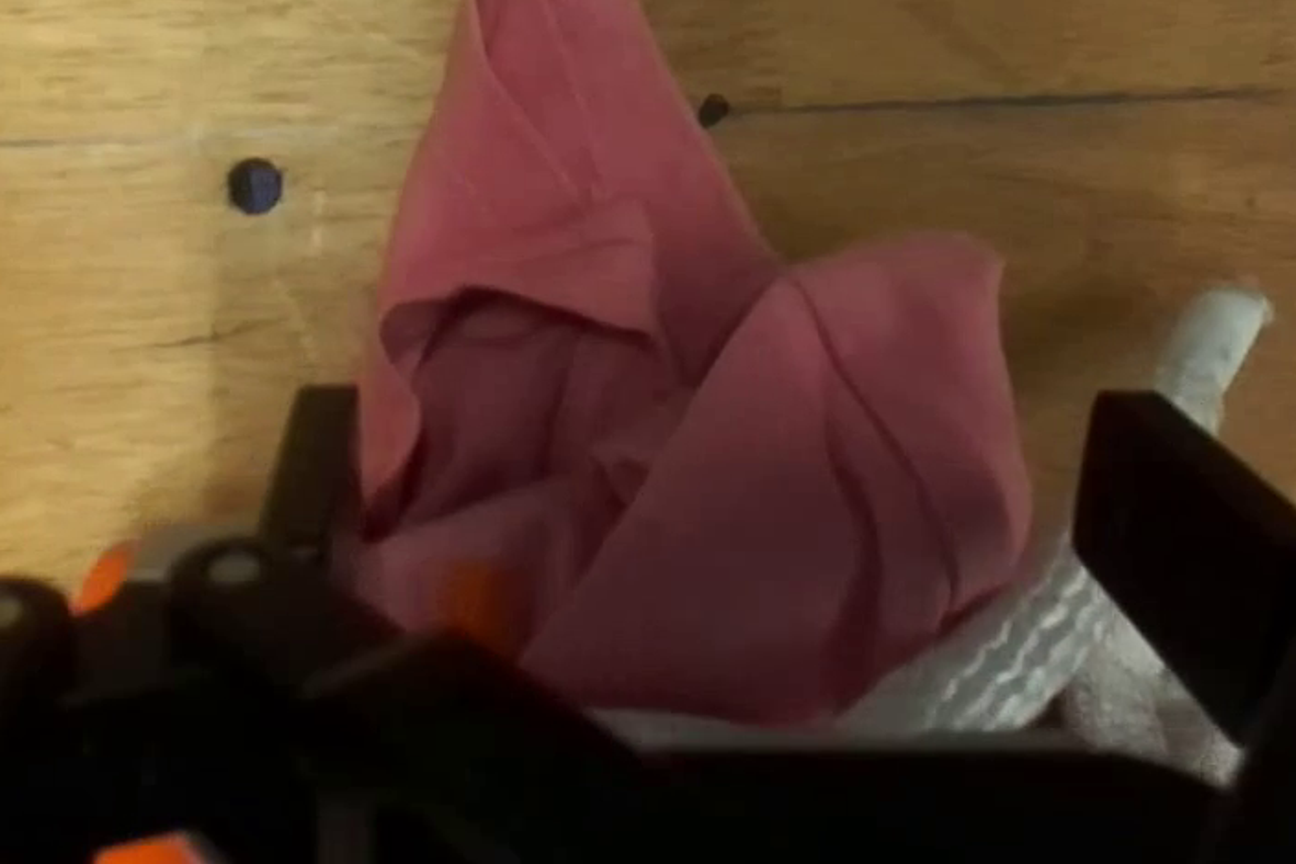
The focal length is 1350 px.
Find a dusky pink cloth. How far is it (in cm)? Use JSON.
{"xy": [739, 539], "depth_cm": 17.2}
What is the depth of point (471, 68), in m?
0.21
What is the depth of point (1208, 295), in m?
0.22
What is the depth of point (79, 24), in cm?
22.2
